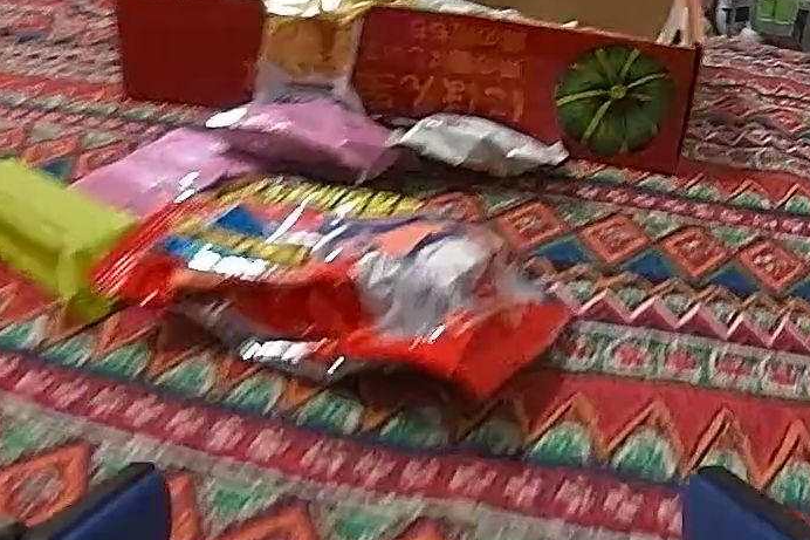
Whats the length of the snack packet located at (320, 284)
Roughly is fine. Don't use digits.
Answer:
Fifteen centimetres
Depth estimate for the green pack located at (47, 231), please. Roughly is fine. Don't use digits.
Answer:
Thirty centimetres
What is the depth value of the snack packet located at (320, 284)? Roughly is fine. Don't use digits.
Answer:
Twenty-six centimetres
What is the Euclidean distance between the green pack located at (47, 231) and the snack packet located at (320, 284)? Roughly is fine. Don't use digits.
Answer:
Twelve centimetres
